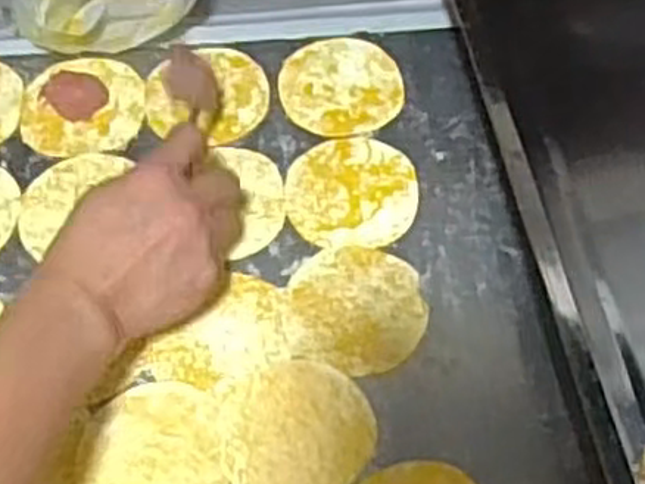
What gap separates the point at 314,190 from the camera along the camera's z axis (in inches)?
25.08

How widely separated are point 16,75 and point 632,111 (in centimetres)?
42.0

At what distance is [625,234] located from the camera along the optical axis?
61.4 cm

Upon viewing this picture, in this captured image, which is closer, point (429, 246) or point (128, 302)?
point (128, 302)

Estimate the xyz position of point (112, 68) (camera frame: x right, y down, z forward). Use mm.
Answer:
(-145, -120, 694)

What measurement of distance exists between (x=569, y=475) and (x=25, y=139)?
0.399 meters

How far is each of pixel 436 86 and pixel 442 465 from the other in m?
0.265

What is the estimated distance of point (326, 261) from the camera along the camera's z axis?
61.0 centimetres

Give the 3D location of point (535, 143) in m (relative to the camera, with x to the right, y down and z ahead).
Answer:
(0.138, -0.064, 0.646)

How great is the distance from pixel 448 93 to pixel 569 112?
8.1cm

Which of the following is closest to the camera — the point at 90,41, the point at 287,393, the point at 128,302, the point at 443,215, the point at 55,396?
the point at 55,396

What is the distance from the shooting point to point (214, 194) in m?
0.538

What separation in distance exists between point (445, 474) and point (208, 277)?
6.36 inches

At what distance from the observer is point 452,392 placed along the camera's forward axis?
56.1 centimetres

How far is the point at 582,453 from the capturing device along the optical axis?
0.536m

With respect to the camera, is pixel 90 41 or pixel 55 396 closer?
pixel 55 396

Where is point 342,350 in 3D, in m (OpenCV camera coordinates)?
(0.011, 0.062, 0.576)

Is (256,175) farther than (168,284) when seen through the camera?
Yes

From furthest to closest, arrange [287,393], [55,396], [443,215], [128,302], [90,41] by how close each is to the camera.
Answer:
[90,41]
[443,215]
[287,393]
[128,302]
[55,396]

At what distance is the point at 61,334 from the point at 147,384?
0.381 feet

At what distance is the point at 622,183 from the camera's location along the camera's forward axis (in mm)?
635

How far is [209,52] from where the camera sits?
69.5cm

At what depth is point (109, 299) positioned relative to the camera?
49.7cm
